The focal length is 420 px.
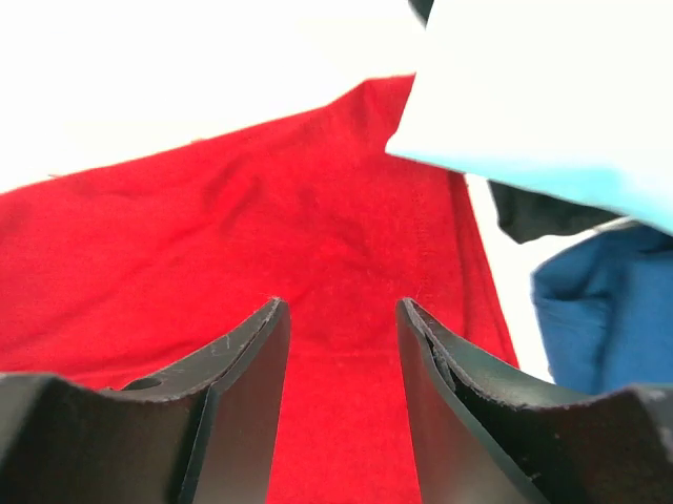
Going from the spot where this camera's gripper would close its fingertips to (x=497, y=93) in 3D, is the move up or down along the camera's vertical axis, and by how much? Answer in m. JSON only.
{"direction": "up", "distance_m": 0.089}

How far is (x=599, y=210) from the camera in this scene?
240 millimetres

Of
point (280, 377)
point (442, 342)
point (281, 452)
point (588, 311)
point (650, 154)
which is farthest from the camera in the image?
point (281, 452)

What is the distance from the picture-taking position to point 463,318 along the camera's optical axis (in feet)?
0.92

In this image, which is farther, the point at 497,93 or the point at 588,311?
the point at 588,311

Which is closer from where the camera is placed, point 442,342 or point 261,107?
point 442,342

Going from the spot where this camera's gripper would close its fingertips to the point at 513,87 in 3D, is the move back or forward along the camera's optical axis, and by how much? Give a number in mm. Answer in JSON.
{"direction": "forward", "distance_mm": 27}

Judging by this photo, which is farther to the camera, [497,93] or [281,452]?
[281,452]

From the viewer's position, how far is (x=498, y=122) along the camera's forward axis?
177mm

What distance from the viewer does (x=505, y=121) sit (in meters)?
0.18

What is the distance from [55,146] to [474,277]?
304 mm

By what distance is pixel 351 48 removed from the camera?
0.843 feet

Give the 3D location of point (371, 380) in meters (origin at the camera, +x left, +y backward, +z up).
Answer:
(-0.019, -0.296, -0.088)

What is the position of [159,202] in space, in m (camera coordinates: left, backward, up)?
(0.129, -0.287, 0.039)

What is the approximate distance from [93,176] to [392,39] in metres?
0.22

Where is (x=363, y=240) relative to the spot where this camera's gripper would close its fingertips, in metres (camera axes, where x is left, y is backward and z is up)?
(-0.014, -0.129, 0.030)

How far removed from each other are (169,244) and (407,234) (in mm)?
166

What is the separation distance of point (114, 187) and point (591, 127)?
0.29m

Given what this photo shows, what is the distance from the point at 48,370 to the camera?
0.32 m

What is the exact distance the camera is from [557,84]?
175 mm

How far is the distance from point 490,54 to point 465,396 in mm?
162

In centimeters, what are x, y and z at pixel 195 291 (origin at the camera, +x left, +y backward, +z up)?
(10.7, -29.4, -2.3)

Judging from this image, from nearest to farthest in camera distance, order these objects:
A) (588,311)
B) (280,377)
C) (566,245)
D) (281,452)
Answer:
1. (280,377)
2. (588,311)
3. (566,245)
4. (281,452)

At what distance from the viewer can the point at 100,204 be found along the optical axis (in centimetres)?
29.1

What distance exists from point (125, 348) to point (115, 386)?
0.03 metres

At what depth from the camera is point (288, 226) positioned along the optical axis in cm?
28.0

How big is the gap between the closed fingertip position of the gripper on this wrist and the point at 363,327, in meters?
0.14
